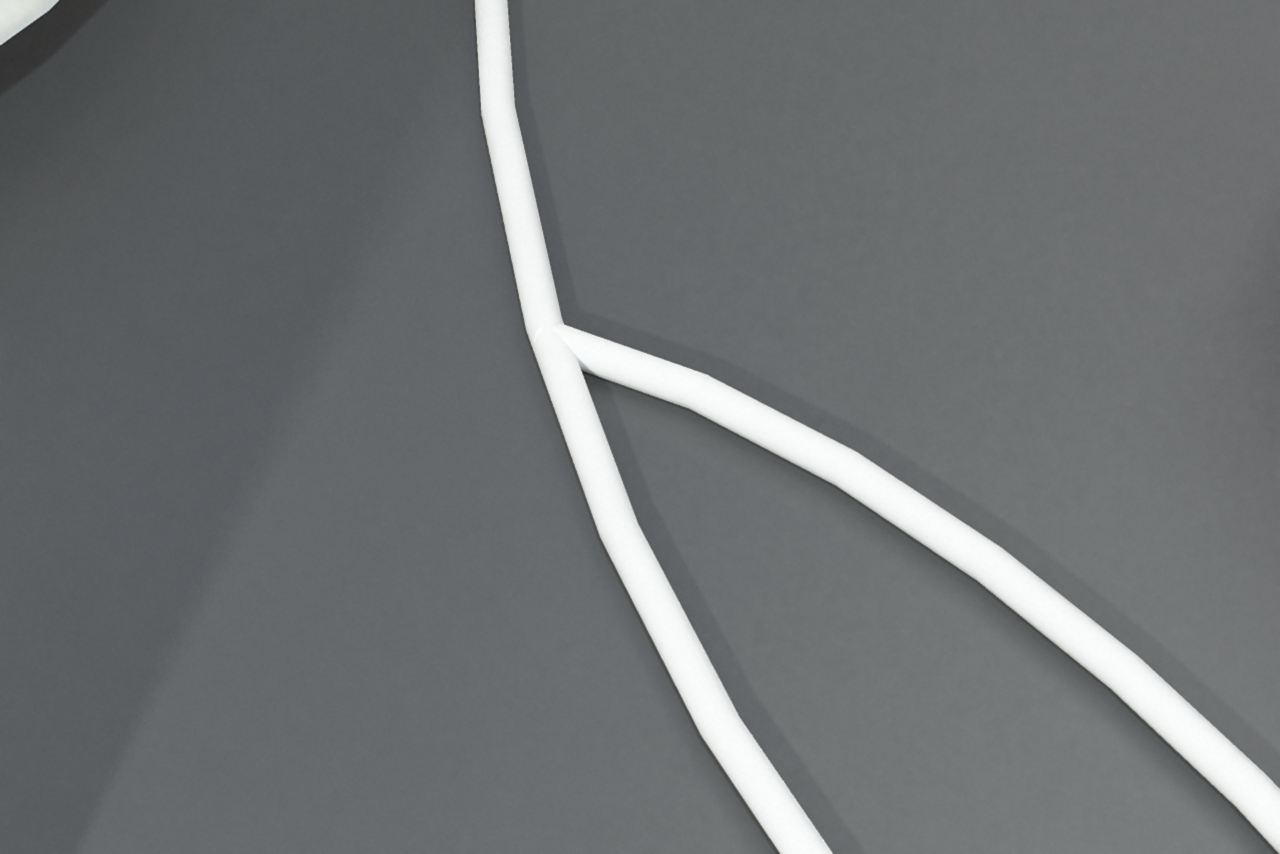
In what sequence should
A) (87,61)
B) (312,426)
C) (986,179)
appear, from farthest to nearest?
(87,61)
(986,179)
(312,426)

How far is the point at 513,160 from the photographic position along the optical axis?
500 mm

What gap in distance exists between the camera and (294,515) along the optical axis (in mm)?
452

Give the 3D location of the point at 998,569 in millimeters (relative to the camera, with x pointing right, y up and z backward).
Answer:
(46, -18, -432)

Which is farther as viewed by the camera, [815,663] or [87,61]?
[87,61]

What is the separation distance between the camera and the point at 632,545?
1.434ft

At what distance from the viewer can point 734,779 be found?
409mm

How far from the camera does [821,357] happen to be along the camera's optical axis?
1.547ft

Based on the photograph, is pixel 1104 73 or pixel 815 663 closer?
pixel 815 663

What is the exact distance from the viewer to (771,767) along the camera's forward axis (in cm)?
40.8

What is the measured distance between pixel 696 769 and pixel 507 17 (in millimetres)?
160

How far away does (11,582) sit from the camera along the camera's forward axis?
0.44 meters

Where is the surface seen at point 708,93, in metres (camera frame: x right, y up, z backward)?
(0.011, 0.051, -0.519)

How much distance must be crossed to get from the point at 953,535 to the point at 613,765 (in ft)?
0.18

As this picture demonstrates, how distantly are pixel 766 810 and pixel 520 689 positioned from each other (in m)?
0.04

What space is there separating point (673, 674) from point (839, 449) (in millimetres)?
45

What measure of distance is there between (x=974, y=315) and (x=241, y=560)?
0.361 feet

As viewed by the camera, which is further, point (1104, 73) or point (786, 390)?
point (1104, 73)

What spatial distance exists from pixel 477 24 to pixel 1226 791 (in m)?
0.19

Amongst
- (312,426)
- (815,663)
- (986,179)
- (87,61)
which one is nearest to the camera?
(815,663)

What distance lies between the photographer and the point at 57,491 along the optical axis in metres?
0.46

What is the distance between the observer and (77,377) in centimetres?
47.5

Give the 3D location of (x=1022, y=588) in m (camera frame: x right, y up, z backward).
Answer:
(0.049, -0.021, -0.429)
